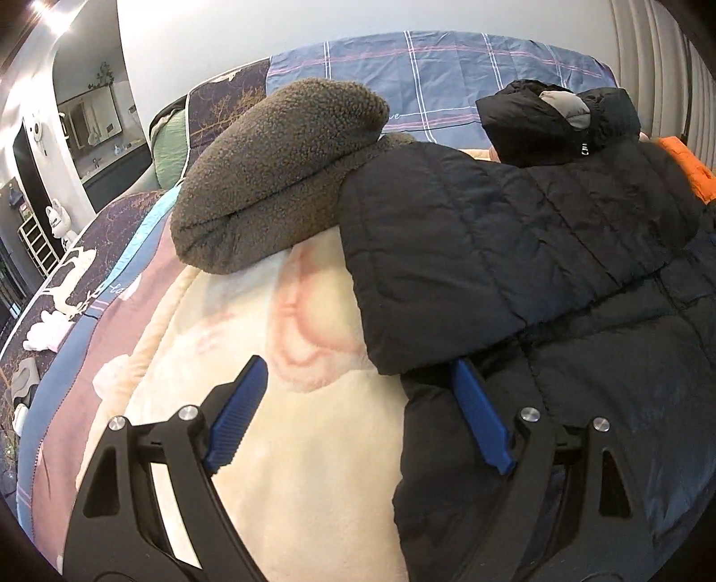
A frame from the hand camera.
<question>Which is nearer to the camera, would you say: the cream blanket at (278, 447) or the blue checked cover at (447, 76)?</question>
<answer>the cream blanket</answer>
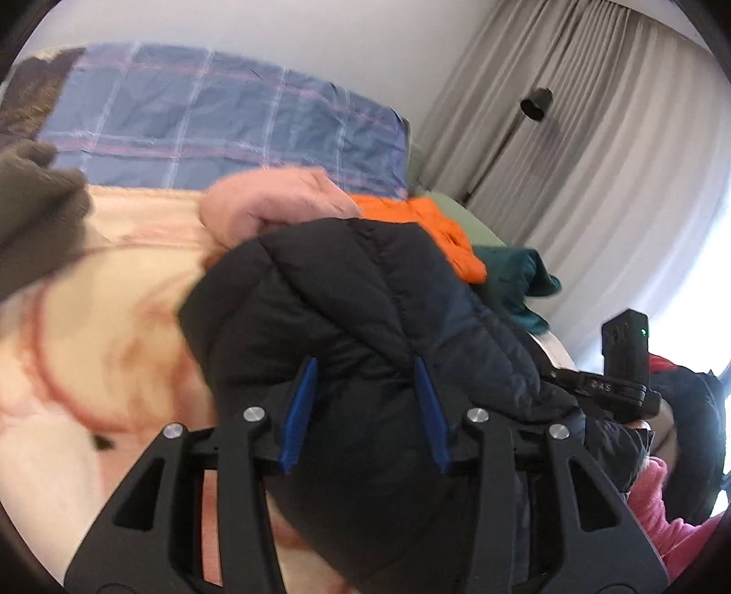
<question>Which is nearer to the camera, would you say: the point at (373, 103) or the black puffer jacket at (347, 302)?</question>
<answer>the black puffer jacket at (347, 302)</answer>
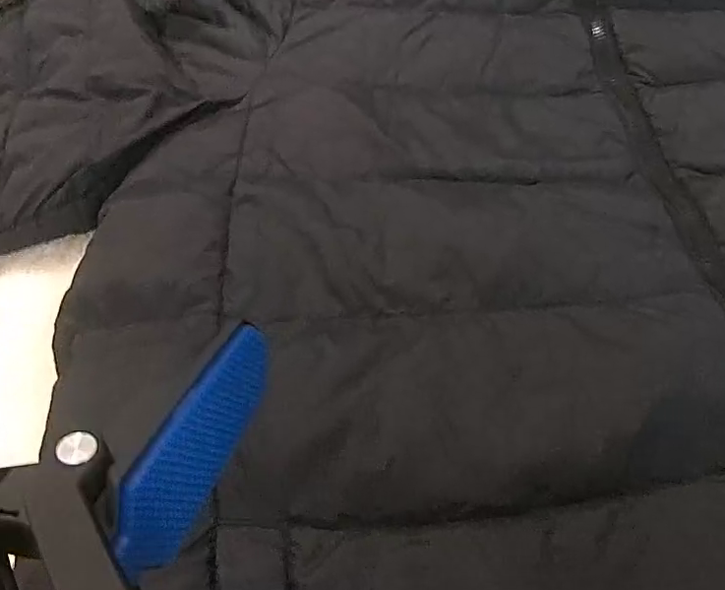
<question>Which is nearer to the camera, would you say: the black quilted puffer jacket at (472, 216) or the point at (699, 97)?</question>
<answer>the black quilted puffer jacket at (472, 216)</answer>
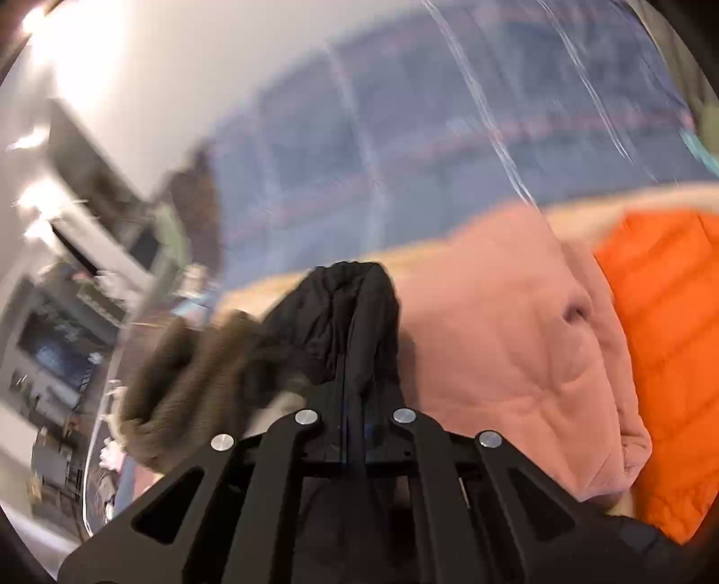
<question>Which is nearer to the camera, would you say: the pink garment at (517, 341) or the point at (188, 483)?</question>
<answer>the point at (188, 483)</answer>
